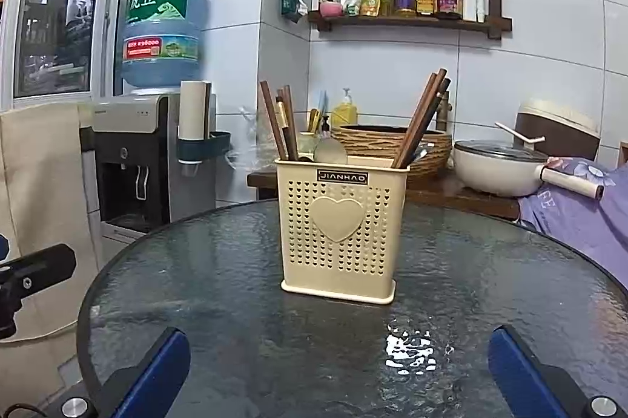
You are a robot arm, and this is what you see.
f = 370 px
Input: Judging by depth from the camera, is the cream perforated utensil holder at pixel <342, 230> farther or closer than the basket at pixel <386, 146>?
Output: Closer
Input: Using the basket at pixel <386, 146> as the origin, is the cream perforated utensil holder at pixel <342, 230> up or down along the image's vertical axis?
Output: Down
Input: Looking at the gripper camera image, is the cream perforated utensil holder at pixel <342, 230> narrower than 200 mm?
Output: Yes
